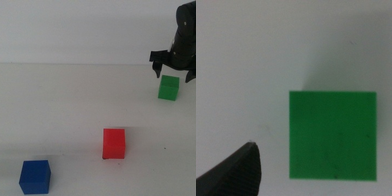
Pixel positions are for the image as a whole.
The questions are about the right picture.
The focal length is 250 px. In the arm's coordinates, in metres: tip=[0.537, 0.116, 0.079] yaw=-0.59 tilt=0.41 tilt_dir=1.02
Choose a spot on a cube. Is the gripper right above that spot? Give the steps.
Cube: pixel (332, 135)
Going straight down, the gripper lands at: (331, 160)
Error right in the picture ≈ 0.001 m
Error up in the picture ≈ 0.013 m
Picture right, in the arm's axes = (cos(yaw), sin(yaw)) = (cos(-0.59), sin(-0.59)) = (0.831, -0.556)
Picture up, in the arm's axes = (-sin(yaw), cos(yaw)) = (0.556, 0.831)
Move = error right × picture right + error up × picture up = 0.001 × (0.831, -0.556) + 0.013 × (0.556, 0.831) = (0.008, 0.010) m
Goal = tip + move = (0.537, 0.116) + (0.008, 0.010) = (0.545, 0.126) m
Length of the move = √(0.008² + 0.010²) = 0.013 m
Lined up (within 0.02 m)? 0.013 < 0.02, so yes
